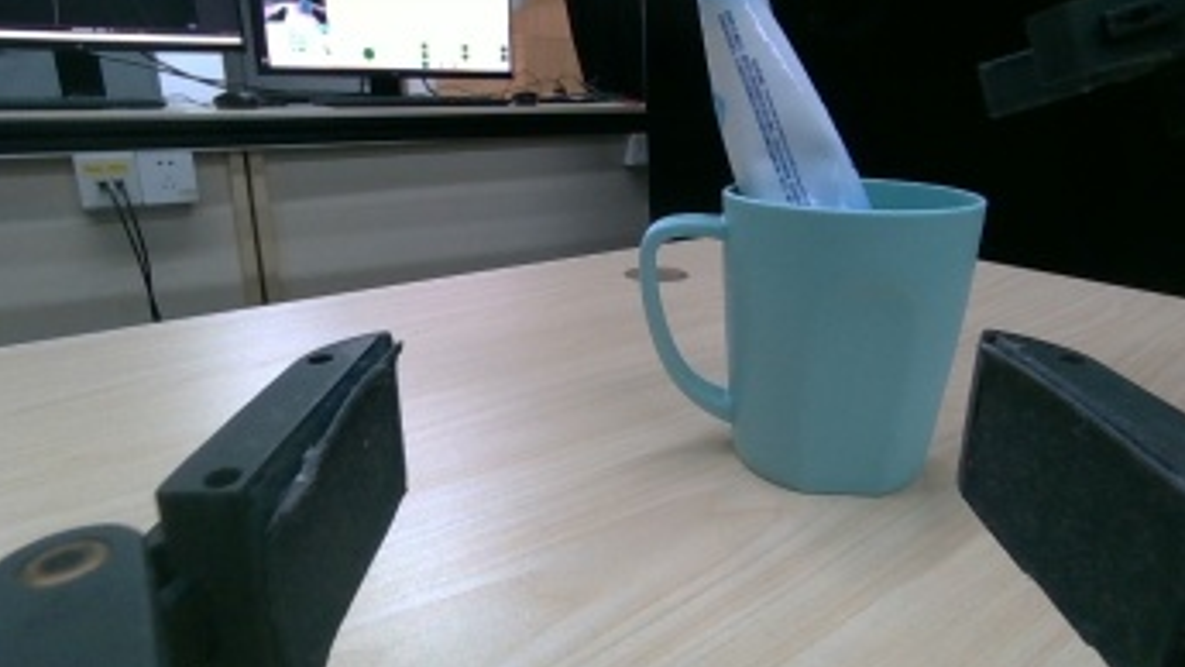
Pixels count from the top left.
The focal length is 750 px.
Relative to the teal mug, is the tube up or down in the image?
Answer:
up
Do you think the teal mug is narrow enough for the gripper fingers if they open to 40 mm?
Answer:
no
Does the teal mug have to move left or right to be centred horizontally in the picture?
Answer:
left
